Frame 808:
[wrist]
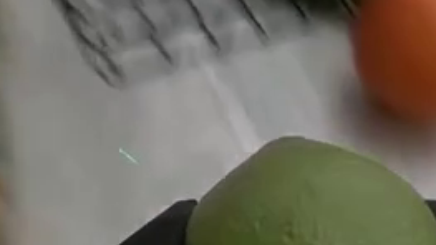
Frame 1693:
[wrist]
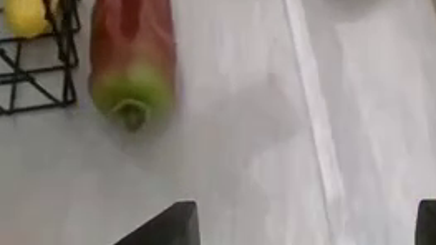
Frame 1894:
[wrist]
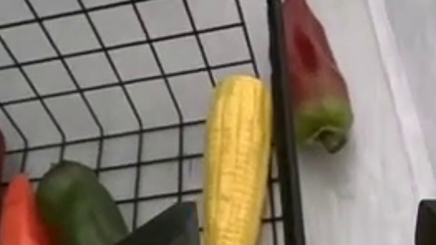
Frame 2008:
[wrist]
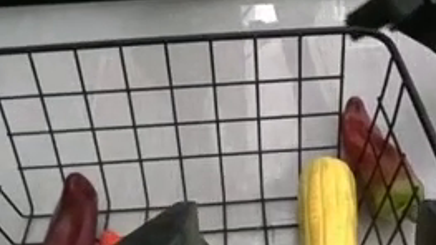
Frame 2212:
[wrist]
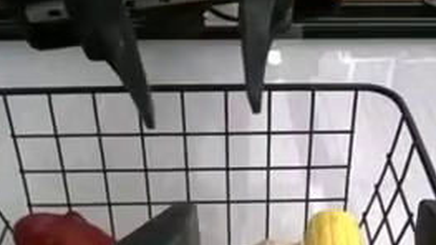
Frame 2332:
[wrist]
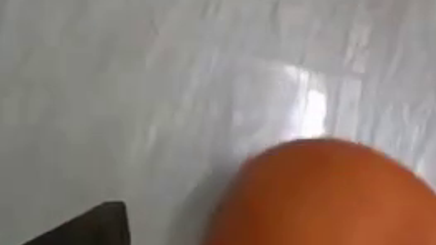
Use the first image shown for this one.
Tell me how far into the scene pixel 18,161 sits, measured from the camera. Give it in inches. 10.2
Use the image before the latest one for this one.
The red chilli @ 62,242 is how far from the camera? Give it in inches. 13.3
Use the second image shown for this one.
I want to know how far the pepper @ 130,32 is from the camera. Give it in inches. 10.6
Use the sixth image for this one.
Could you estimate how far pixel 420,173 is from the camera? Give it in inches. 7.9
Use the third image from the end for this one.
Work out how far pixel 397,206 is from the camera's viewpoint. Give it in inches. 13.9
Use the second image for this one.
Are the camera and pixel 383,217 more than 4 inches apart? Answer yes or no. yes
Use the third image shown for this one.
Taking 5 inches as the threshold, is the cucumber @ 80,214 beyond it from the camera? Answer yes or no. yes
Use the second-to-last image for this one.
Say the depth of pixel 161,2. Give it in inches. 12.0
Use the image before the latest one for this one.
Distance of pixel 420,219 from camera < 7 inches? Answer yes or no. yes
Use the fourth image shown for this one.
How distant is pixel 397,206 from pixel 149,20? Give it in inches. 14.1
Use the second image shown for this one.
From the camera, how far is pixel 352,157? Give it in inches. 10.3
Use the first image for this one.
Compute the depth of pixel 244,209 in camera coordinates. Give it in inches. 3.3
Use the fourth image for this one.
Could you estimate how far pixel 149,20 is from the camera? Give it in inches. 23.7
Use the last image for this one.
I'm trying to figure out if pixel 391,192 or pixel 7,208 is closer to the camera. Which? pixel 391,192
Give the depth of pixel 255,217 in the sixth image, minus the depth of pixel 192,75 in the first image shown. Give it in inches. -6.2
